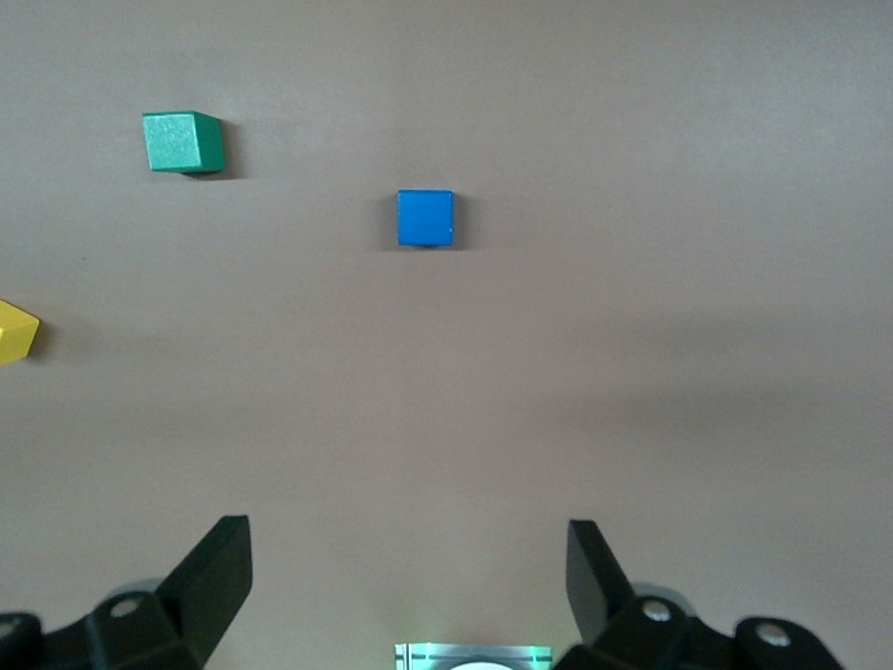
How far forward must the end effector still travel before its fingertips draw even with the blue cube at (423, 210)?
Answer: 35.2 centimetres ahead.
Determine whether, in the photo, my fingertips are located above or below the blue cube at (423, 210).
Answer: The fingertips appear below the blue cube at (423, 210) in the photo.
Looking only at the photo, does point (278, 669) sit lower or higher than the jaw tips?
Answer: Point (278, 669) is lower in the photo.
